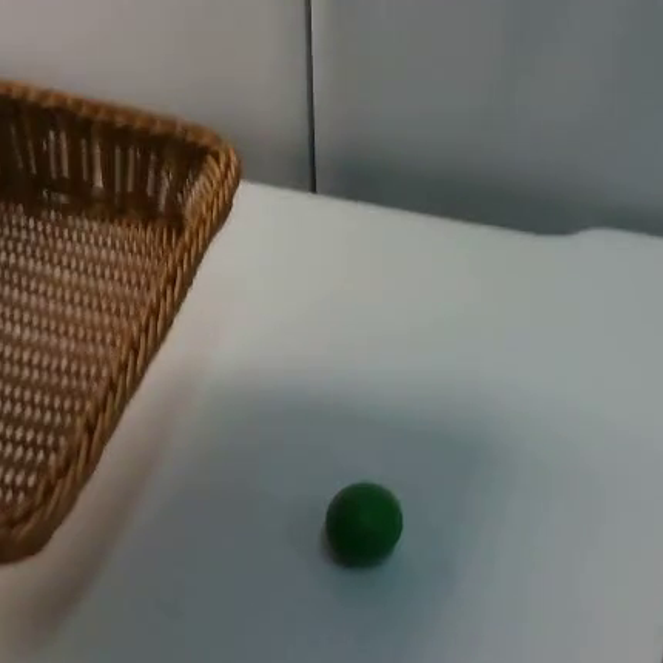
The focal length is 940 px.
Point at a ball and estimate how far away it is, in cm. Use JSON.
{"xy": [364, 521], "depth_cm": 52.1}
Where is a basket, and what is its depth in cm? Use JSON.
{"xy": [60, 290], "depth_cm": 59.5}
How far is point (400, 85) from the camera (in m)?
0.825
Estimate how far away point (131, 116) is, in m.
0.584
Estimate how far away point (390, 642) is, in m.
0.499
